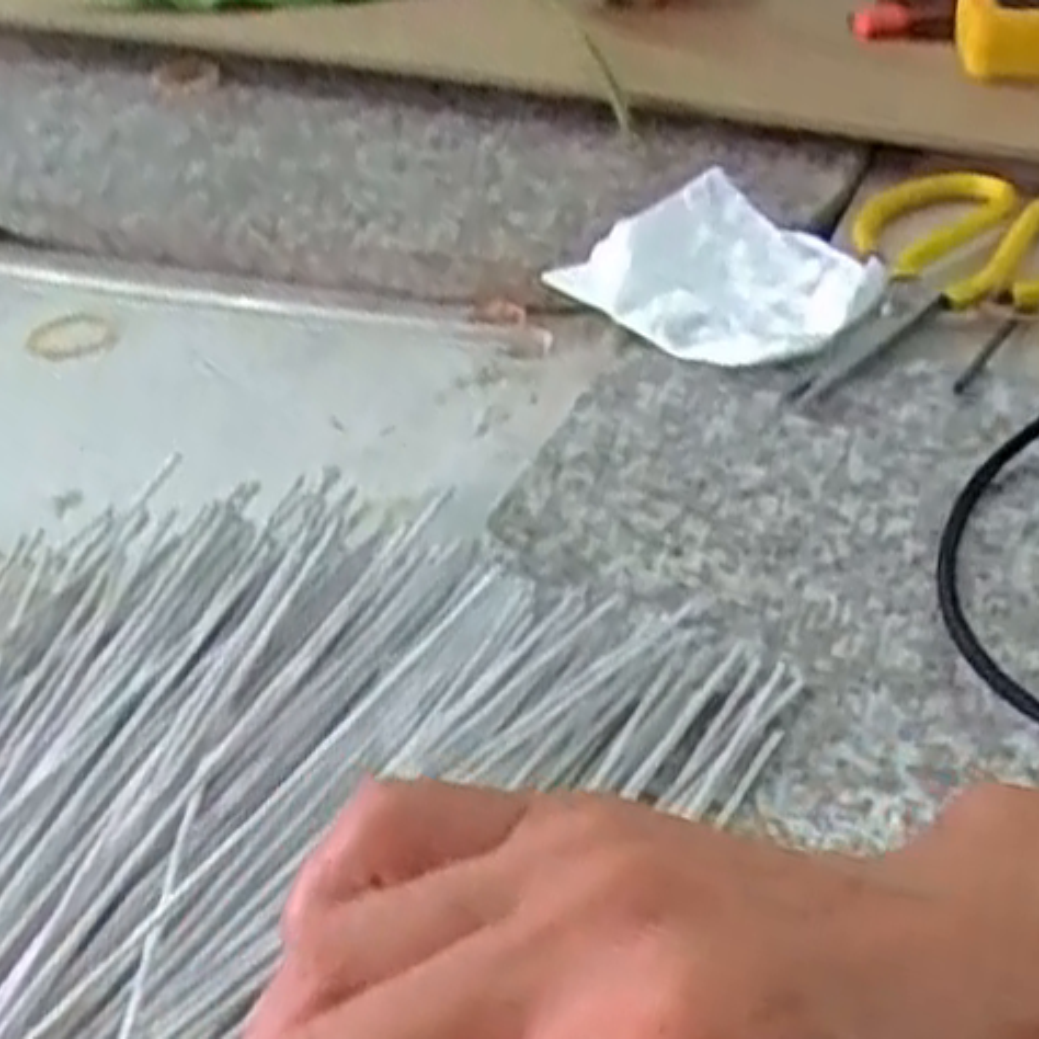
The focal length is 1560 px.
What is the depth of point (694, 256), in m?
0.57
